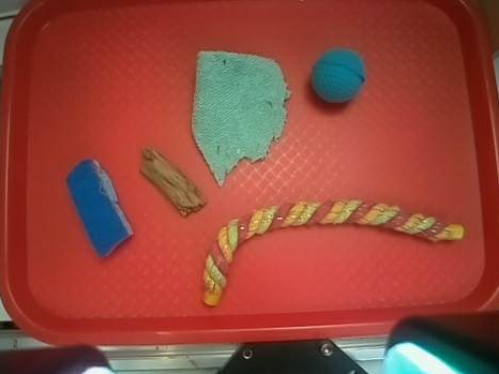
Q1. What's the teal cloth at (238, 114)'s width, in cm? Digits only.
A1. 7.3

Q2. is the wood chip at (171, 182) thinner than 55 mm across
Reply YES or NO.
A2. YES.

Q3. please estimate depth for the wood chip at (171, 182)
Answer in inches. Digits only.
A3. 10.3

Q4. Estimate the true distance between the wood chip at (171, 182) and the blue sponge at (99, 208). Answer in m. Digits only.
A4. 0.056

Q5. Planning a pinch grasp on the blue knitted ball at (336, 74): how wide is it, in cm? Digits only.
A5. 3.9

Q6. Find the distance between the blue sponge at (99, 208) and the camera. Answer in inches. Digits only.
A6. 10.1

